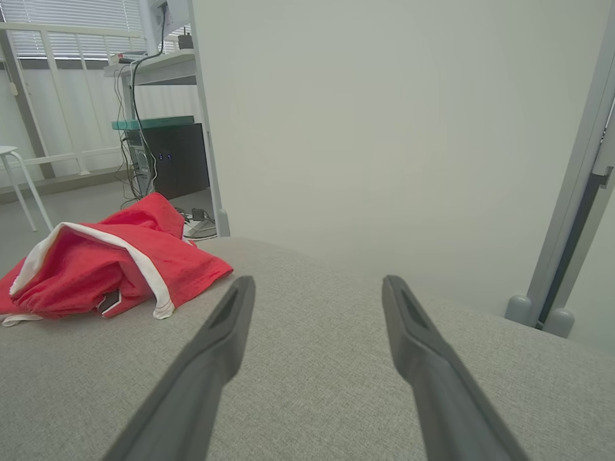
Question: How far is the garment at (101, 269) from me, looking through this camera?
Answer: 34.6 centimetres

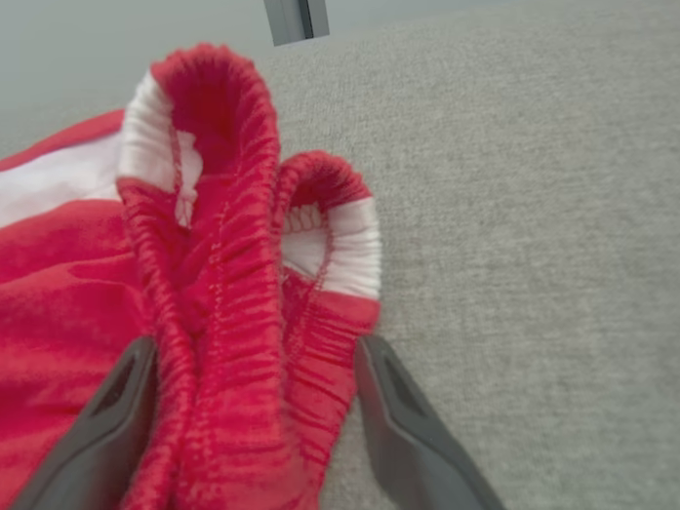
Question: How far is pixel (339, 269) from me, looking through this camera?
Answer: 10.8 centimetres

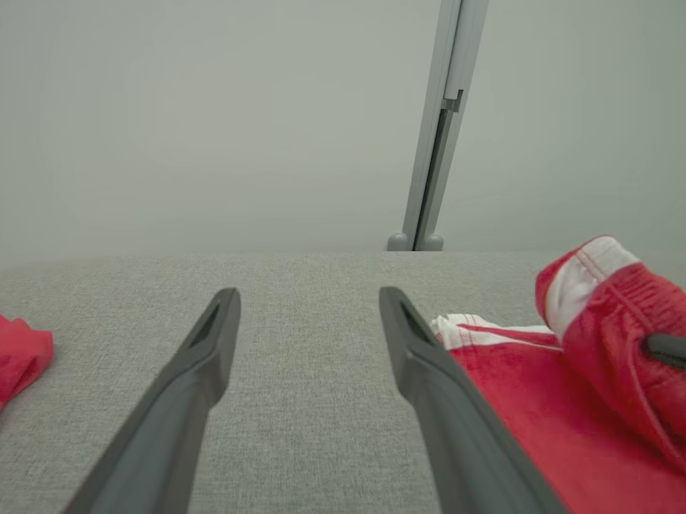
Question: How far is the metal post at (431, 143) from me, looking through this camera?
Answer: 65.6 centimetres

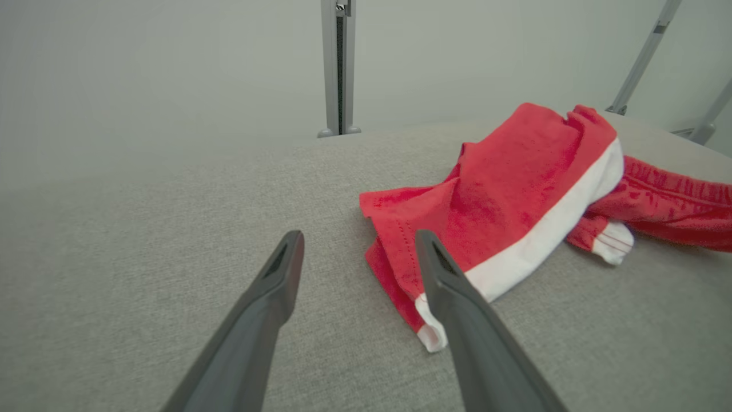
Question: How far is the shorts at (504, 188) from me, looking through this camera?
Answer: 18.9 centimetres

